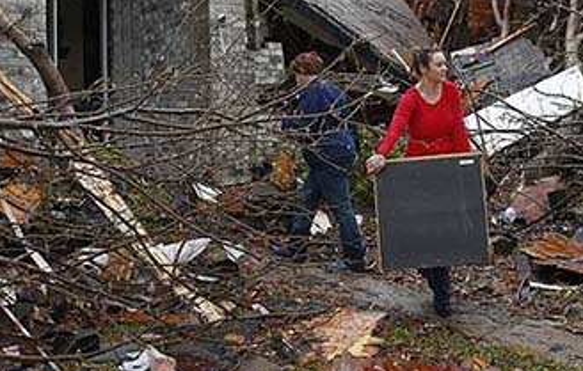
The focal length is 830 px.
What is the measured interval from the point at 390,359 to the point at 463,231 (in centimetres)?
121

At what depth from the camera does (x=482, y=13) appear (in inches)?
593

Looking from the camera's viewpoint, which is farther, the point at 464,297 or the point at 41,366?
the point at 464,297

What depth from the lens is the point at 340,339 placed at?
18.3ft

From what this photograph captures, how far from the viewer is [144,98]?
3848 millimetres

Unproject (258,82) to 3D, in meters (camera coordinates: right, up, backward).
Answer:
(-0.46, 1.44, -11.42)

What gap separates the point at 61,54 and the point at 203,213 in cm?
811

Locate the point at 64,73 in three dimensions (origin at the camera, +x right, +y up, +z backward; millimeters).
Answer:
(-3443, 1703, -12434)

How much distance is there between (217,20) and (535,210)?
4.79 meters

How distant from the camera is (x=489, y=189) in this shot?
9.49 m

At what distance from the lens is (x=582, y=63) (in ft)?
39.0

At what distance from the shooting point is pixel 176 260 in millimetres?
5494

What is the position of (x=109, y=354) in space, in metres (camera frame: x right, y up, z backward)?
(-1.16, -1.07, -5.31)

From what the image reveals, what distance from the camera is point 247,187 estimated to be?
7.22 m

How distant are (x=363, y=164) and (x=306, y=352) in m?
5.09

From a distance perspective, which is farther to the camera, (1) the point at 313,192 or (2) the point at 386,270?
(1) the point at 313,192

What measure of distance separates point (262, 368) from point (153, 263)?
1185mm

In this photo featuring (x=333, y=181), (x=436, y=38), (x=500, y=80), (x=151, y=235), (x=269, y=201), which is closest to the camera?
(x=151, y=235)

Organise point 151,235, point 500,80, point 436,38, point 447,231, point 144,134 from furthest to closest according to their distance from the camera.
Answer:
1. point 436,38
2. point 500,80
3. point 447,231
4. point 151,235
5. point 144,134

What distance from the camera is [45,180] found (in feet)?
18.3

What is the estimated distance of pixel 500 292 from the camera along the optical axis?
6957 millimetres

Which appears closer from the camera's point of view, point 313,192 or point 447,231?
point 447,231

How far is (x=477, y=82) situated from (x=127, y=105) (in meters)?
8.20
